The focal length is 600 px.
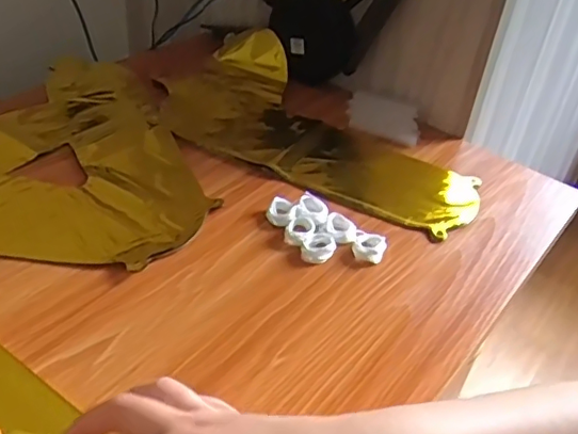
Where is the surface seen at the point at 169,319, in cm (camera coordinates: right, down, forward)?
(-8.8, 7.5, 44.0)

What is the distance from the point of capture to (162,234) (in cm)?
50.8

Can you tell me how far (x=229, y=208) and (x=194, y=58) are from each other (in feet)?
1.06

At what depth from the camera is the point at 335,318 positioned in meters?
0.46

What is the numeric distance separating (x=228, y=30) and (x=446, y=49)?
32.2cm

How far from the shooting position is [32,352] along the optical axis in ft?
1.32

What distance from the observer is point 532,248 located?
1.778 ft

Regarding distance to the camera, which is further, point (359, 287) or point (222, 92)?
point (222, 92)

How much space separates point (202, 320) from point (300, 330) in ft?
0.24

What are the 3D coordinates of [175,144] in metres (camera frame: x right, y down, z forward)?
(-0.117, -0.075, 0.621)

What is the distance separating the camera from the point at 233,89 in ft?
2.40

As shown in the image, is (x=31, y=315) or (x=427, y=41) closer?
(x=31, y=315)

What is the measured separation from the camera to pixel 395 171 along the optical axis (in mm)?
637

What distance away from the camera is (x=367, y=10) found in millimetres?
684

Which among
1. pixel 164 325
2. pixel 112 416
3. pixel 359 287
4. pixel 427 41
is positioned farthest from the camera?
pixel 427 41

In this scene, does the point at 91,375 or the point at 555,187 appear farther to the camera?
the point at 555,187

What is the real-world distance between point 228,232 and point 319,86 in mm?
304

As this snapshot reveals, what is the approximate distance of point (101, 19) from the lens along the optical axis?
982 mm

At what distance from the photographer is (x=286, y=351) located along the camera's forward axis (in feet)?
1.41

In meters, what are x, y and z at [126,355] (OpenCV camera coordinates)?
(-0.111, 0.095, 0.411)

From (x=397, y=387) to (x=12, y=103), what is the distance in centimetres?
51.1

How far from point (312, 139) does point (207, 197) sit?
0.18 meters

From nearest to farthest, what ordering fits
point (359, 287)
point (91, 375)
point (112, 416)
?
1. point (112, 416)
2. point (91, 375)
3. point (359, 287)
